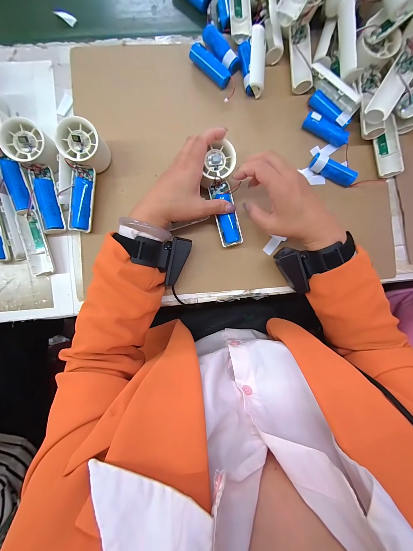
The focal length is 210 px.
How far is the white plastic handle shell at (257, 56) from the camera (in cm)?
33.8
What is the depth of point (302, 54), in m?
0.33
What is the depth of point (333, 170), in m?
0.33
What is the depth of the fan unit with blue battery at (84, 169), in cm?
31.1
